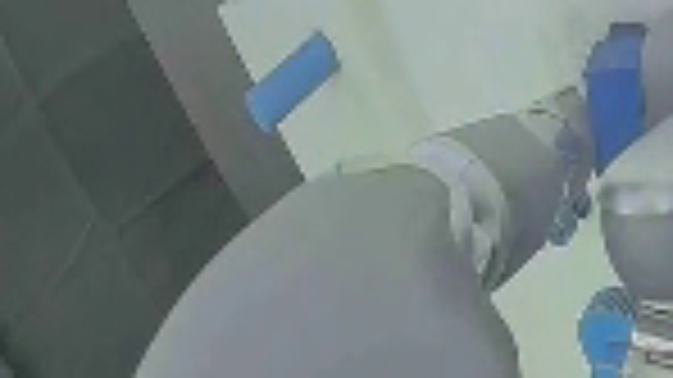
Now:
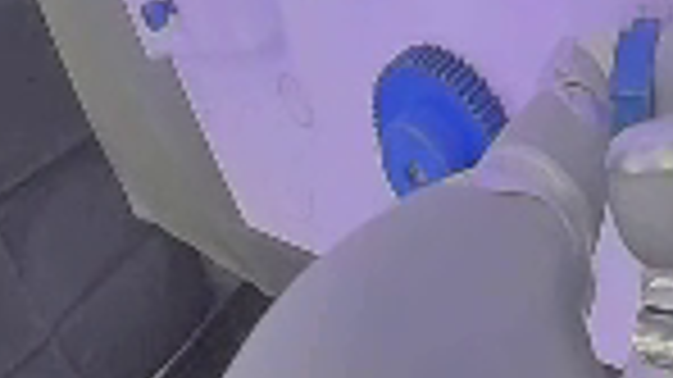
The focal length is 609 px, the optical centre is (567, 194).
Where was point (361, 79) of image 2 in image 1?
[562, 289]
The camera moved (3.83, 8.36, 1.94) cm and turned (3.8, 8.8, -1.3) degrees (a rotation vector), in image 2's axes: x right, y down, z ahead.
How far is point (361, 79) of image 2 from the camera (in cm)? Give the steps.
Same point in image 1: (562, 289)
Lens distortion: too large to triangulate
Estimated depth ≈ 22.6 cm
